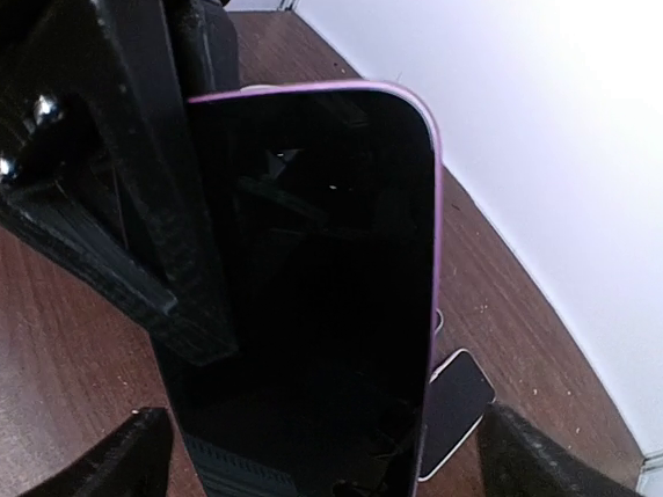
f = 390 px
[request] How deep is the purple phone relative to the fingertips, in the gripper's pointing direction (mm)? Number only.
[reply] 7
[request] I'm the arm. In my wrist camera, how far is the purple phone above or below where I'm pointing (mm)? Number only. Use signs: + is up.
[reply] 67
